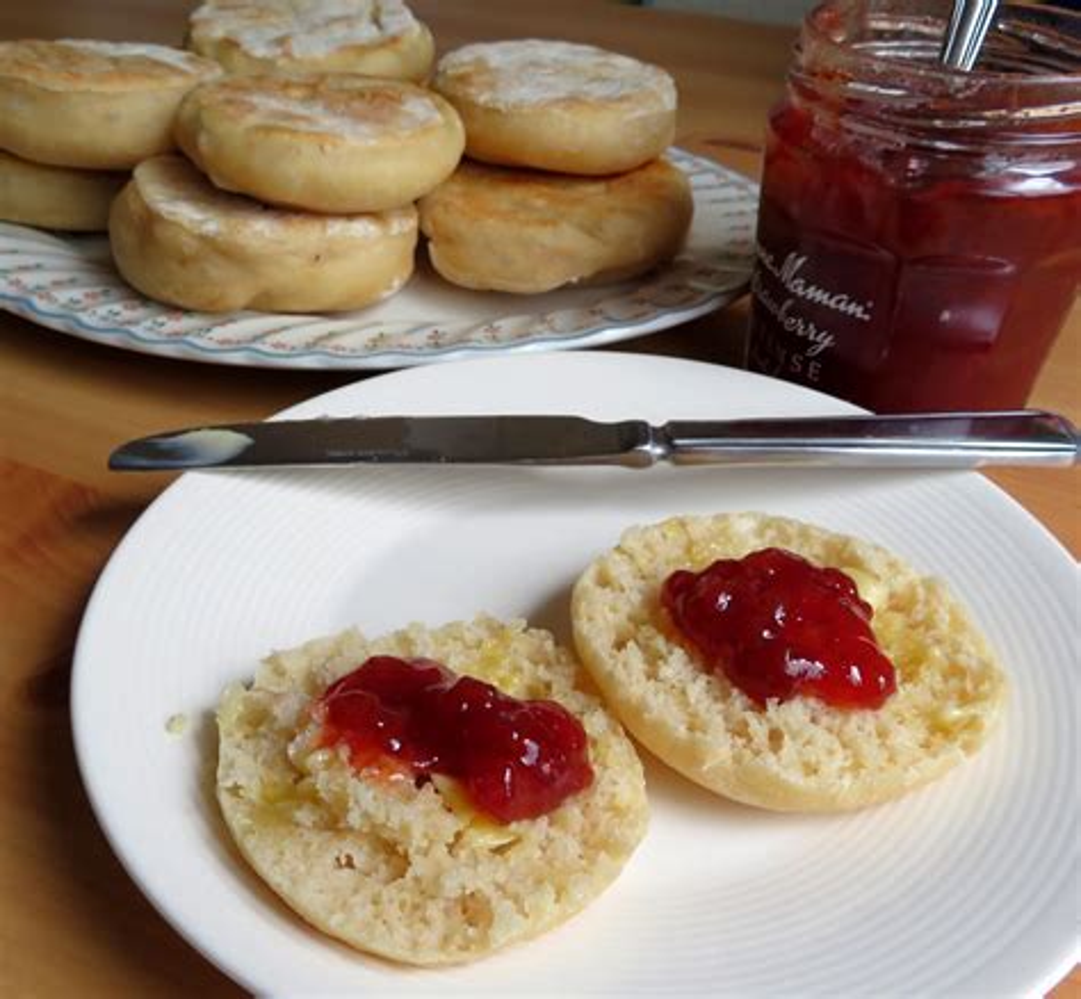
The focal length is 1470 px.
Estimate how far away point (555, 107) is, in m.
0.430
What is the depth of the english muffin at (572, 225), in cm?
42.0
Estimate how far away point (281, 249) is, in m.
0.396
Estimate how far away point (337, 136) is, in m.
0.395
